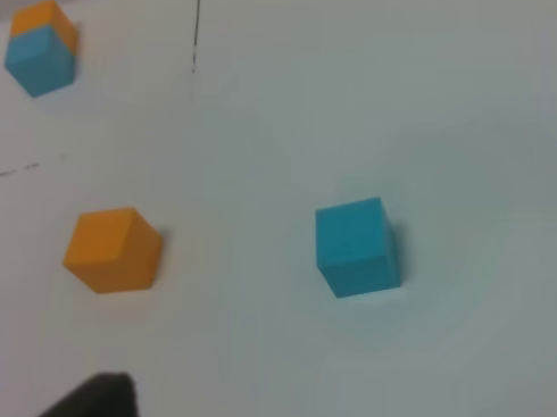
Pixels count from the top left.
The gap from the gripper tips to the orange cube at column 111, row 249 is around 33.4 cm.
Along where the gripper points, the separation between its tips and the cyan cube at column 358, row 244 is 23.3 cm.
